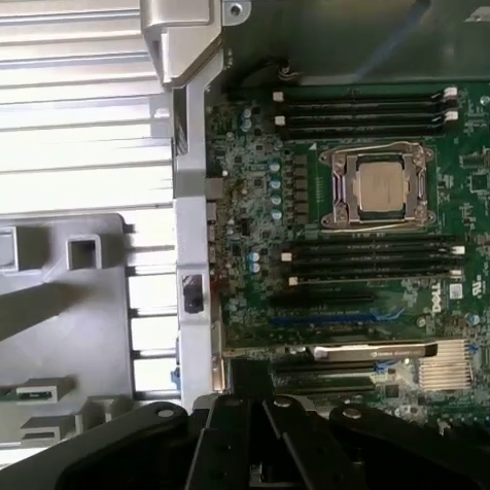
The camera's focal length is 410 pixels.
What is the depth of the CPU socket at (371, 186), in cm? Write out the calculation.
Physical size ≈ 8.2 cm
Opposite edges: (332, 188), (425, 185)
Size in pixels = √((425 - 332)² + (188 - 185)²) = 93 px
Distance = focal length · physical size / size in pixels = 410 · 8.2 / 93 = 36.2 cm
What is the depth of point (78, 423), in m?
0.342
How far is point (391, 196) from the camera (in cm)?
35.1
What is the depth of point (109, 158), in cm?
37.6
